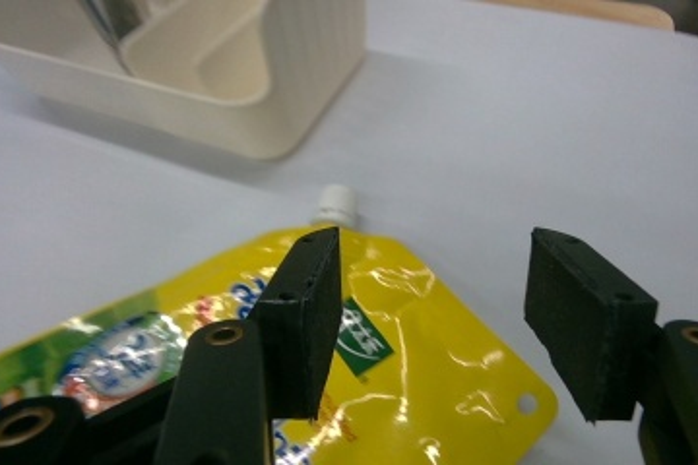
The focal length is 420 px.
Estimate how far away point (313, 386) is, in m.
0.074
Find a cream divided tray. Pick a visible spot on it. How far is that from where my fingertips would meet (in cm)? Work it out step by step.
Where the fingertips would meet: at (432, 256), depth ≈ 11.2 cm
Cream divided tray: at (241, 64), depth ≈ 29.5 cm
Ahead = object depth − fingertip depth = 29.5 − 11.2 = 18.3 cm
Right of the fingertips ≈ -11.9 cm
Down from the fingertips ≈ -12.4 cm
Total distance = √(ahead² + right² + down²) = √(18.3² + (-11.9)² + (-12.4)²) = 25.1 cm
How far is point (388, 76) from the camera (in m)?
0.288
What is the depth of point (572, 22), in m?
0.316
